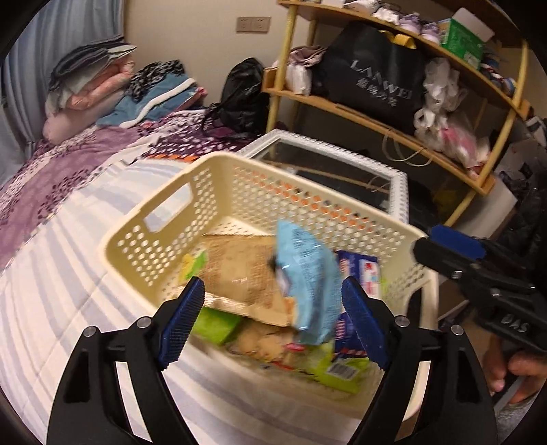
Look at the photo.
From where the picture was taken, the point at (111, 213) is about 305 millimeters away.
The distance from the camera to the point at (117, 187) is 372 millimeters.
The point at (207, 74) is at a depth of 882 millimeters.
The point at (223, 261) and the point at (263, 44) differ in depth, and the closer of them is the point at (223, 261).
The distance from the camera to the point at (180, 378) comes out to 155 millimeters.
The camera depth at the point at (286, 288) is 151 millimeters.
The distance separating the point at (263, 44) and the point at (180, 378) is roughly 1093 millimeters.
